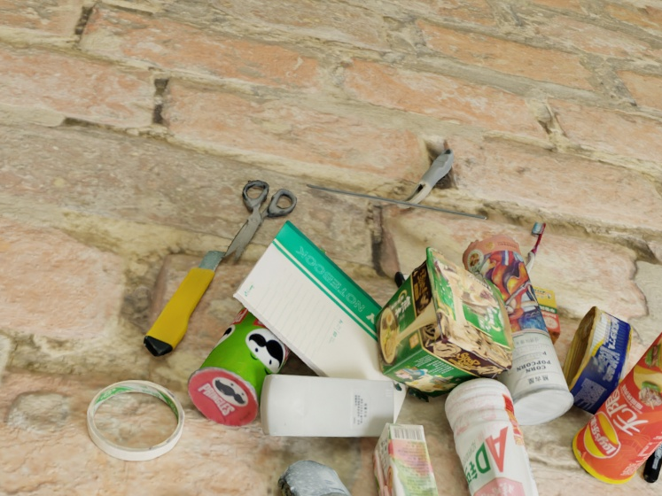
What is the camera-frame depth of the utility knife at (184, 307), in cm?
87.4
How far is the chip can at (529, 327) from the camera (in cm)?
90.5
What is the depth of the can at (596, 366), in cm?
92.5
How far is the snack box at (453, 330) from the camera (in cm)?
84.3
